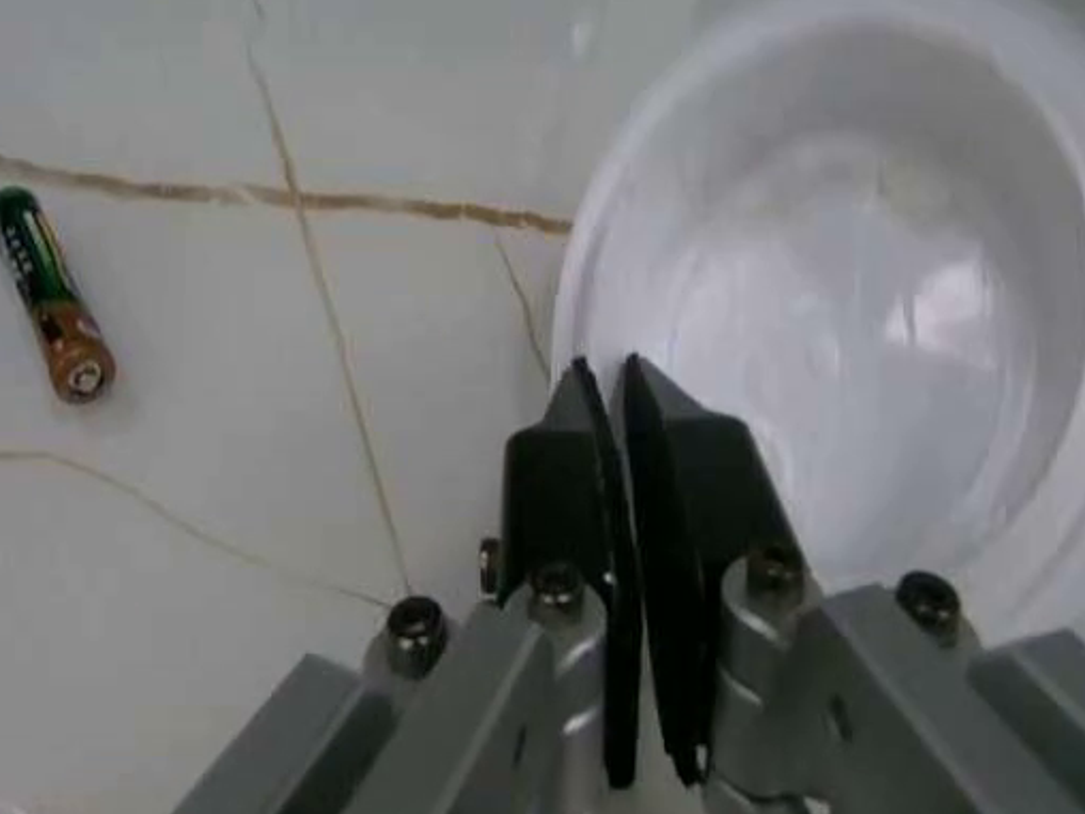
How far is the small battery located from the white lid?
[1] 371 mm
[2] 799 mm
[3] 172 mm
Answer:
[3] 172 mm
From end to end, how long is the small battery?
[1] 44 mm
[2] 25 mm
Answer:
[1] 44 mm
What's the z-distance of the white lid from the camera?
[1] 297 mm
[2] 140 mm
[3] 204 mm
Answer:
[2] 140 mm
